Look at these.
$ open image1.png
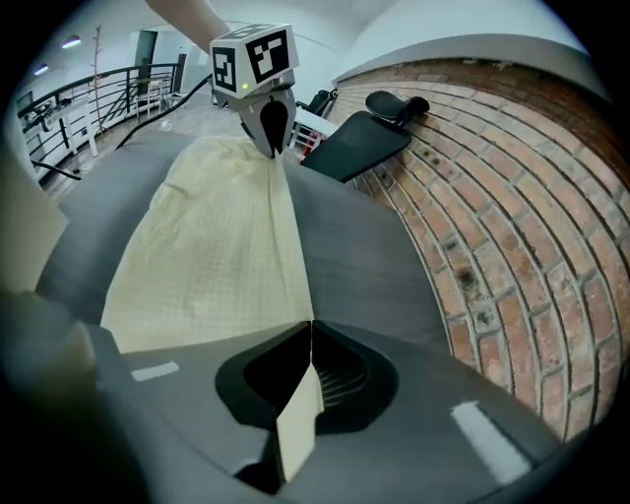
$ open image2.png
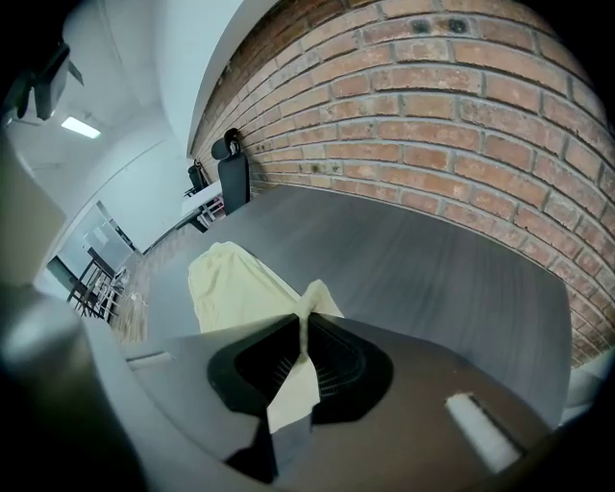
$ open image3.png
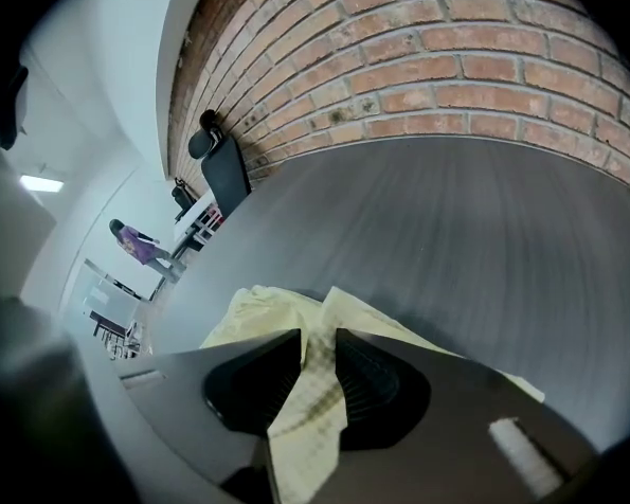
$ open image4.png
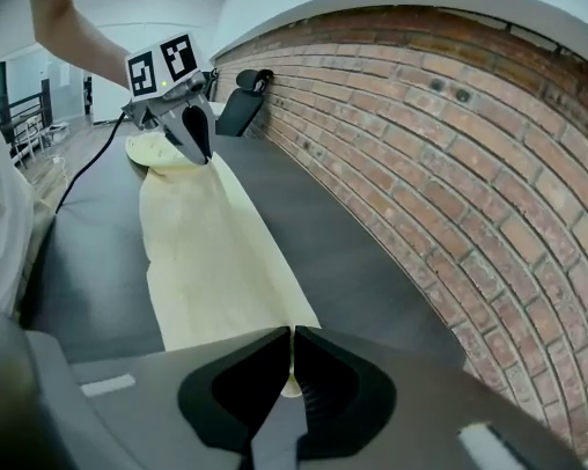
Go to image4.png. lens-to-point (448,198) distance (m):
0.319
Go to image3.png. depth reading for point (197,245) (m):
0.926
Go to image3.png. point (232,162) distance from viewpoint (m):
0.584
